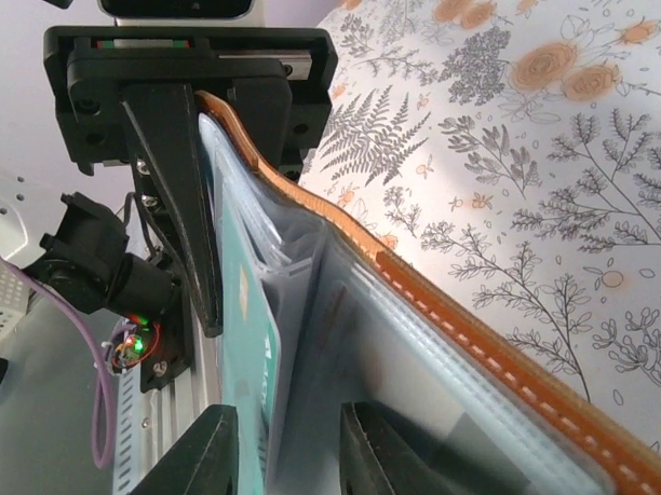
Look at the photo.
Operator: If the gripper always grabs whichever remaining object is closest to the camera, would it grab the leather near 657,493 later than the wallet near 346,333?
Robot: no
Operator: Does the left side of the frame lie nearer to the leather near 657,493 than the right side does?
Robot: no
Operator: Going sideways from the left border of the picture to the wallet near 346,333, would the path cross the leather near 657,493's horizontal position?
Robot: no
